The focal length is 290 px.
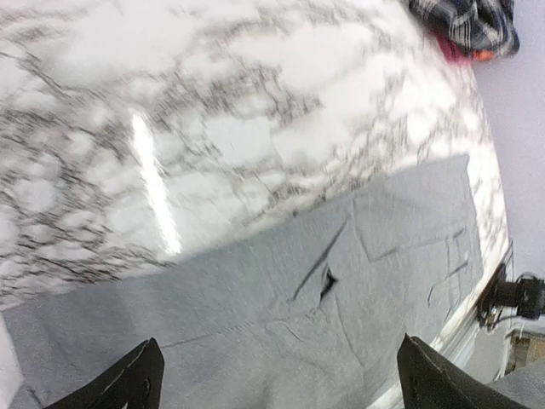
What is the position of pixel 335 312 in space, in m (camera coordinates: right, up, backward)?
(0.053, -0.092, -0.246)

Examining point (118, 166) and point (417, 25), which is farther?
point (417, 25)

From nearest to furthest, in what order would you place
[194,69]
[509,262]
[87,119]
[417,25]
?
[87,119], [194,69], [417,25], [509,262]

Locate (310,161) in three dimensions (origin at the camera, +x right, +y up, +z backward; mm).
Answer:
(29, 44, -254)

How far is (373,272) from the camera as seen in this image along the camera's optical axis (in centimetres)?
27.4

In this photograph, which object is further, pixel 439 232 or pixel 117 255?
pixel 439 232

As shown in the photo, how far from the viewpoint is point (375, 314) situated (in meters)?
0.27

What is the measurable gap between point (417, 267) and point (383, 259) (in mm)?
71

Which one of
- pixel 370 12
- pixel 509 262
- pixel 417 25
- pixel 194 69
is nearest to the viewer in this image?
pixel 194 69

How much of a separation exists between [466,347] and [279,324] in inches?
18.22

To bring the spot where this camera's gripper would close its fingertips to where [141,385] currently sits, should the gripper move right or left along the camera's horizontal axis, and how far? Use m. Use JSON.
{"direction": "left", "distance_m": 0.047}

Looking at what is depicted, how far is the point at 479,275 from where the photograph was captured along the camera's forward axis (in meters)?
0.42

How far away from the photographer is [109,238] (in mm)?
168

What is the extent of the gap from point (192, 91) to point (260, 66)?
0.227 feet

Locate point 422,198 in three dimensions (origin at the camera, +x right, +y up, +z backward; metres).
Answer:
(0.182, 0.014, -0.329)

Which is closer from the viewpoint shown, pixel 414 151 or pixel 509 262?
pixel 414 151

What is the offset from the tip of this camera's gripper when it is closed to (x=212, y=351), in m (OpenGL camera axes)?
(-0.048, -0.049, -0.095)

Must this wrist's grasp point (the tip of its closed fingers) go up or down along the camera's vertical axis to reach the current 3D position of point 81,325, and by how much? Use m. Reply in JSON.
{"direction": "down", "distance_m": 0.020}

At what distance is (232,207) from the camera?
0.21m

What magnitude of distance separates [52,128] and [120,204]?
0.07 meters

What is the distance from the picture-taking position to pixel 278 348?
0.722 feet

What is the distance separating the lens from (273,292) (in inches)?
8.37

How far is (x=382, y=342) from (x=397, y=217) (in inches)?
5.49

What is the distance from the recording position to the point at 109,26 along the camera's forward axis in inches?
6.51

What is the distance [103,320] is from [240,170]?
0.481 ft

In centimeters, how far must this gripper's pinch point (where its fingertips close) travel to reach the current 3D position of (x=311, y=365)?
17.2

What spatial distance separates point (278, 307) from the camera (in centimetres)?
21.5
